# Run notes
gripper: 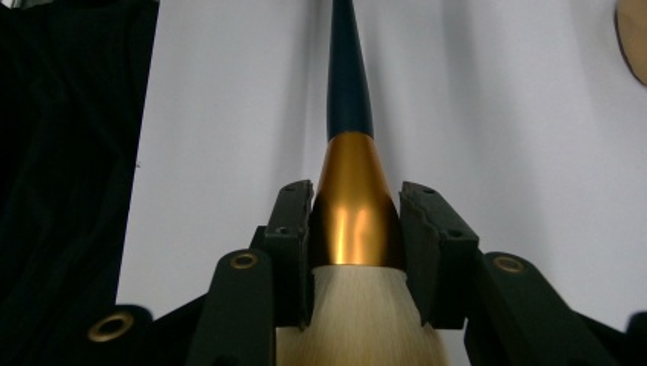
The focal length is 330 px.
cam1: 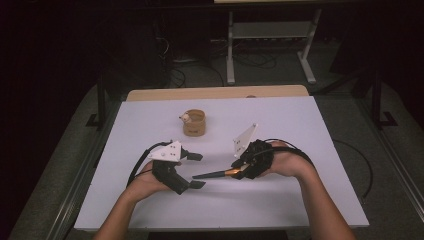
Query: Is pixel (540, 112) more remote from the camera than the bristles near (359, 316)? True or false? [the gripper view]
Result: true
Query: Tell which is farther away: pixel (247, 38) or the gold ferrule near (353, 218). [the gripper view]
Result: Pixel (247, 38) is the more distant one.
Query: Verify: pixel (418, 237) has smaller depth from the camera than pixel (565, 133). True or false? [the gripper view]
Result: true
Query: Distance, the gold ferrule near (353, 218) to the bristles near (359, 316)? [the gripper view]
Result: They're about 0.024 metres apart.
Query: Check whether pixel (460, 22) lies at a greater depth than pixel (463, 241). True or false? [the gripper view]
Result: true
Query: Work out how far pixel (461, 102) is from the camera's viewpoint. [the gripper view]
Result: 0.211 metres.
